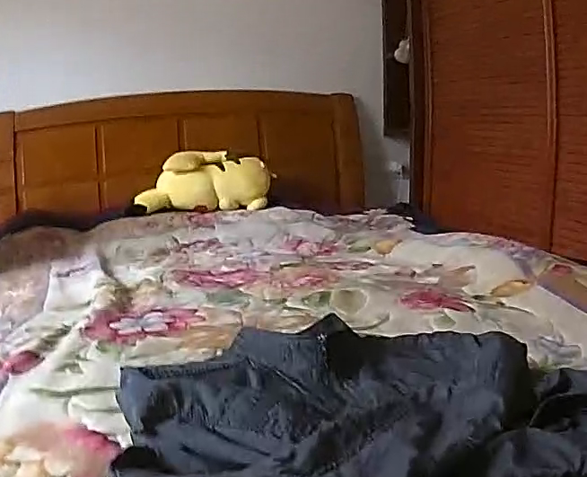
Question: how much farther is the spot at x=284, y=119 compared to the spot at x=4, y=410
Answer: Around 1.60 metres deeper.

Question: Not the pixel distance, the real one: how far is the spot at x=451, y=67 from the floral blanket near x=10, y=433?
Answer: They're about 1.71 metres apart.

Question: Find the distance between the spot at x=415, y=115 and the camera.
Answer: Maybe 1.94 metres.

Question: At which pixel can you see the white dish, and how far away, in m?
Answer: There isn't a white dish in this view.

